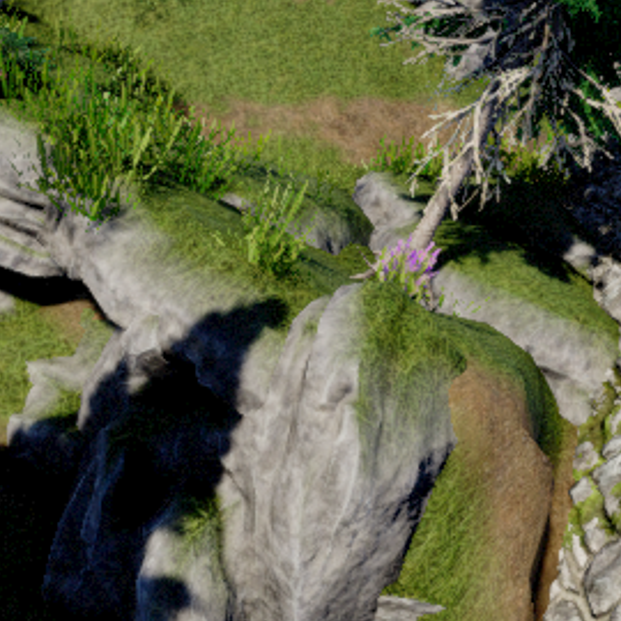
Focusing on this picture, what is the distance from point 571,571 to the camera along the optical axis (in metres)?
6.76

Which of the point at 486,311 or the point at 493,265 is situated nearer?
the point at 486,311

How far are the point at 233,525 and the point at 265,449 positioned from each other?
26.3 inches

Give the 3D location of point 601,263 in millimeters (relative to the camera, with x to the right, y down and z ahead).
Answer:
(4483, -678, 11084)

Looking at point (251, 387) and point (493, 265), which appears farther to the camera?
point (493, 265)

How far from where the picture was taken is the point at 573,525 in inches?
284

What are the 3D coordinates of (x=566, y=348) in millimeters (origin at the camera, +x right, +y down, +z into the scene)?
(3107, 483, 8610)

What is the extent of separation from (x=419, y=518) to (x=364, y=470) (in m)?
1.01

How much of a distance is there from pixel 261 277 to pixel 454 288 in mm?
3790

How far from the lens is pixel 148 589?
213 inches

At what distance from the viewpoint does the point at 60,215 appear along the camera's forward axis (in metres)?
8.05

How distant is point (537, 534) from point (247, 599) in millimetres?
2554

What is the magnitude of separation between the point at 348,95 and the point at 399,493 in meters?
12.4

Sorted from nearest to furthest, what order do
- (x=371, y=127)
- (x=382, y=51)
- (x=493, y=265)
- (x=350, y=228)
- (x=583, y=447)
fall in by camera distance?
(x=583, y=447)
(x=493, y=265)
(x=350, y=228)
(x=371, y=127)
(x=382, y=51)

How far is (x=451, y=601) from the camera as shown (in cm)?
590

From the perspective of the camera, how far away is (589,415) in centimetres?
832

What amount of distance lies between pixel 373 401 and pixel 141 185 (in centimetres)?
372

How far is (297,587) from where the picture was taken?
5.15 metres

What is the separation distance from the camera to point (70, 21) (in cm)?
1573

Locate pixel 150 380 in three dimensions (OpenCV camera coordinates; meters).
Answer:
(-1.42, 0.69, 6.88)

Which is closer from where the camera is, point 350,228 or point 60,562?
point 60,562

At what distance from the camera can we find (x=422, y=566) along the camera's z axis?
5908mm

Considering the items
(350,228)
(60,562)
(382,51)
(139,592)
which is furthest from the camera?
(382,51)
